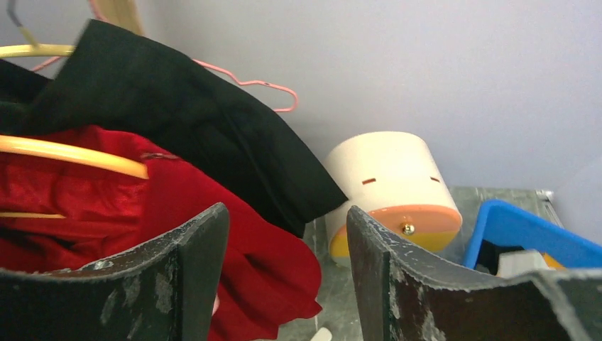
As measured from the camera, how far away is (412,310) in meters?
0.06

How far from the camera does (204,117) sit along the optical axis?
13.89 inches

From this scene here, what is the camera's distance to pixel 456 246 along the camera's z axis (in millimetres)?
708

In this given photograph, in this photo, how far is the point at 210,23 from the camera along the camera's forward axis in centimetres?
50.5

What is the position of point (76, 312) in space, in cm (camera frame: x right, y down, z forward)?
(-3.8, 2.4, 5.1)

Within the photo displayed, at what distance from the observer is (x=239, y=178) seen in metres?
0.41

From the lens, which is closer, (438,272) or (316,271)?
(438,272)

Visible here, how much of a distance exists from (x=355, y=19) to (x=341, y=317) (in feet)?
1.78

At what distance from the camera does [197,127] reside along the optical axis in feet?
1.18

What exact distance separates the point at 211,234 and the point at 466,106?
2.106ft

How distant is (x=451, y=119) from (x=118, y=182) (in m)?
0.63

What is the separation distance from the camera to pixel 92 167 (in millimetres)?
252

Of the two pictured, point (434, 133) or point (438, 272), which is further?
point (434, 133)

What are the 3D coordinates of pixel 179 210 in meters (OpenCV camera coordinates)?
(-0.094, 0.030, 0.238)

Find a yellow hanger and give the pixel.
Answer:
(72, 155)

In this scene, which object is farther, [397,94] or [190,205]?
[397,94]

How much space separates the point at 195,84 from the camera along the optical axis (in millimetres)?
322

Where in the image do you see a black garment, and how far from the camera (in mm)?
(177,128), 347 mm

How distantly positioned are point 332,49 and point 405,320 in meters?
0.53
